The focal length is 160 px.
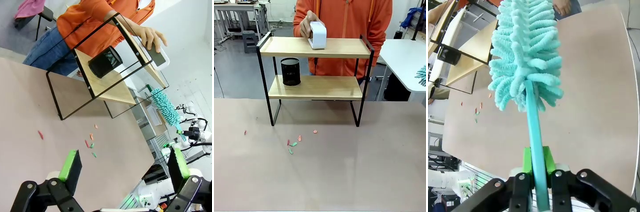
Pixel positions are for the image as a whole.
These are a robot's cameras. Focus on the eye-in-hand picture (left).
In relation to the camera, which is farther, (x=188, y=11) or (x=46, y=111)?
(x=188, y=11)

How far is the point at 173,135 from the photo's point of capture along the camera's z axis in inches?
128.07

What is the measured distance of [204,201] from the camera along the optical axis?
0.270 ft

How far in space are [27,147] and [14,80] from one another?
21.9cm

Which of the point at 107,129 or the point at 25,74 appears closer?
the point at 25,74

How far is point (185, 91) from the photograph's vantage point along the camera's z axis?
3304 mm

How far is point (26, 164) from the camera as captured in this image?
1.147ft

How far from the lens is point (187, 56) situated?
3.263m

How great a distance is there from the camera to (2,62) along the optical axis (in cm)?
43.1

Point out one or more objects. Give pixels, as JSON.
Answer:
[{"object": "shelf", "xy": [108, 74]}]

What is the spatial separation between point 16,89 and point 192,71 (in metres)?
3.637

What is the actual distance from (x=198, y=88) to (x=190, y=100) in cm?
33.5

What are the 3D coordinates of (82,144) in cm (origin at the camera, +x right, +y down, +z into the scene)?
(-8.7, 14.1, 57.7)

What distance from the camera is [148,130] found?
10.169 ft

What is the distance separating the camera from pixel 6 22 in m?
1.683

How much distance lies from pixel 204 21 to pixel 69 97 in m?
3.118

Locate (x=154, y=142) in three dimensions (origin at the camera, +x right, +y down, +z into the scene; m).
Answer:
(0.635, 0.477, 1.977)

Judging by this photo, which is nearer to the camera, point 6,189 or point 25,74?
point 6,189
